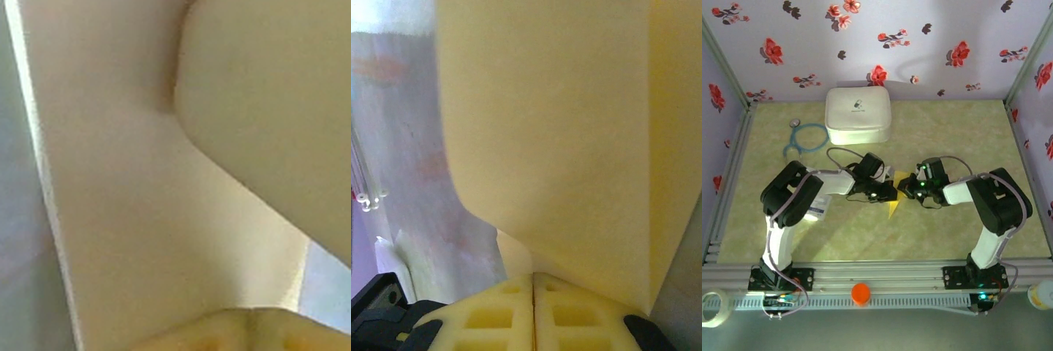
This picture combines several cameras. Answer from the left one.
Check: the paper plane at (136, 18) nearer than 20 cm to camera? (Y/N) Y
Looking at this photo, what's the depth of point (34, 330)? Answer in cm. 7.6 cm
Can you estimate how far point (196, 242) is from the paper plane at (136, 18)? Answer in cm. 2.9 cm
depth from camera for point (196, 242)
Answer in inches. 3.3 in
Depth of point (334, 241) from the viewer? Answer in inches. 2.4 in
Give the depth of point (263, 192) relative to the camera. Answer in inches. 2.6 in
